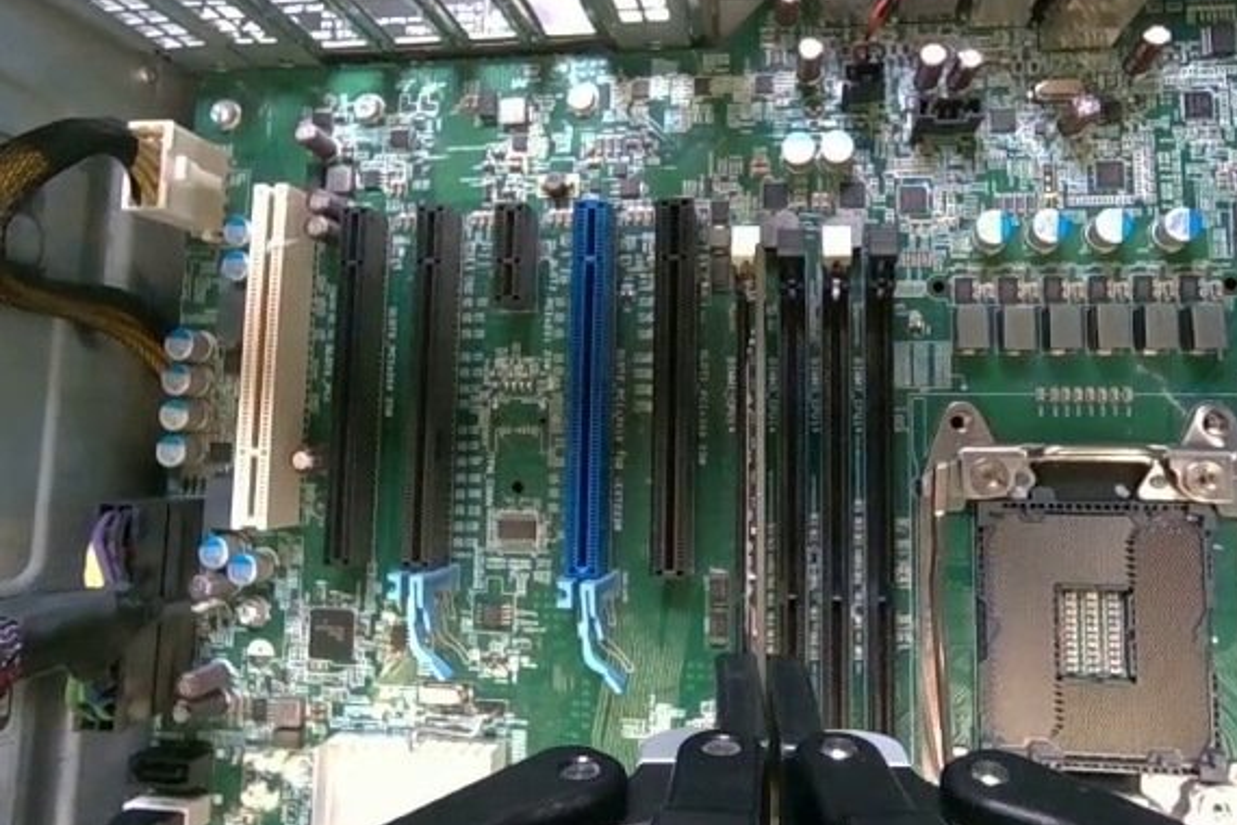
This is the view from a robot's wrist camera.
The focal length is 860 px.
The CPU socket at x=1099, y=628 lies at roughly 0.192 m from the camera.
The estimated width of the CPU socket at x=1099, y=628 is 0.050 m.
